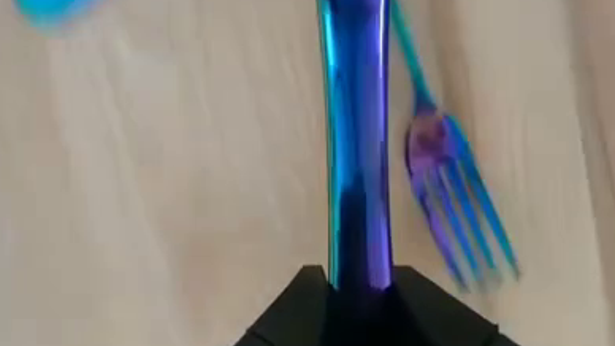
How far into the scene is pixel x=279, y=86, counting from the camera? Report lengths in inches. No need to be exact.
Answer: About 8 in.
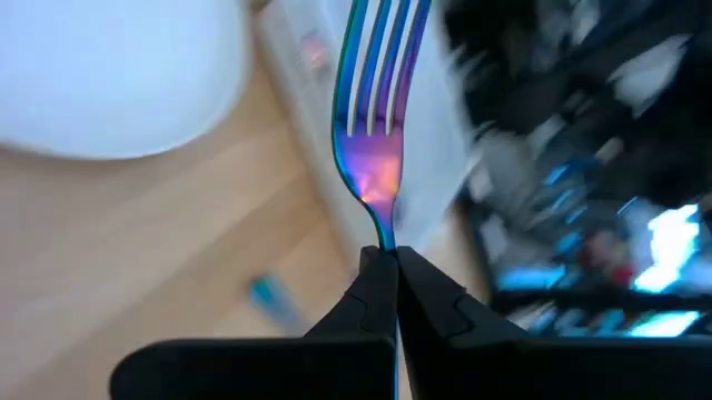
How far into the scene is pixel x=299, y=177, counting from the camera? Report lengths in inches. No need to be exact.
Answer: About 12 in.
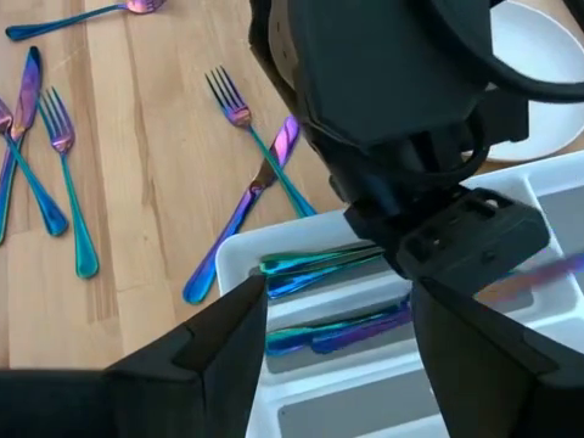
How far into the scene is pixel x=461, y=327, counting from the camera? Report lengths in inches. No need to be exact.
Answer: About 3 in.
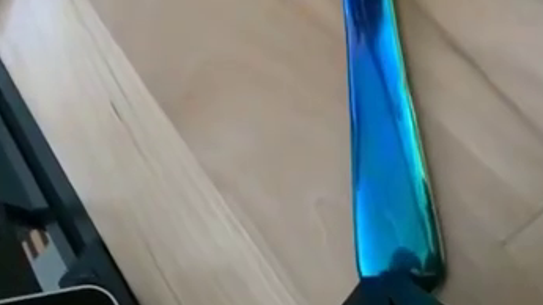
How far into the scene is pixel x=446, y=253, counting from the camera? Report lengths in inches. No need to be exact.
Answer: About 4 in.
